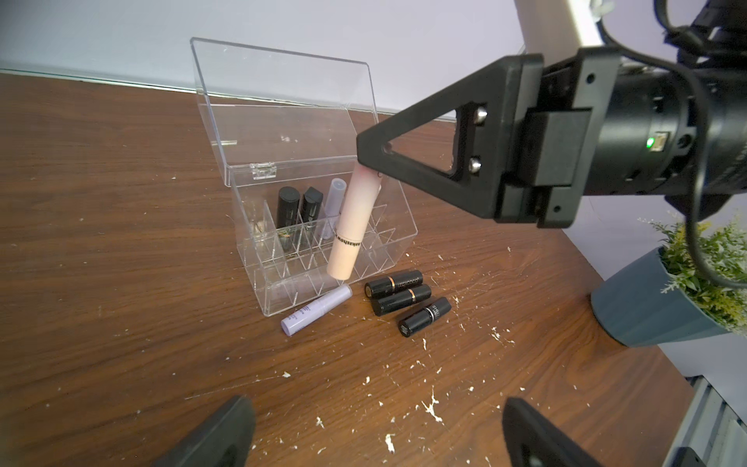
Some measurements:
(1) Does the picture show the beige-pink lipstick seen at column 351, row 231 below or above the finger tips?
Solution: above
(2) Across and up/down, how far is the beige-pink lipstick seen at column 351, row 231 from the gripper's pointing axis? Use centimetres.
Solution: 1.5 cm left, then 2.3 cm up
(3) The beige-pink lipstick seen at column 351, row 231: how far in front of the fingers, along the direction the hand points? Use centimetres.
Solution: approx. 9.7 cm
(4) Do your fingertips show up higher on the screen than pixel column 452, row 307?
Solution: no
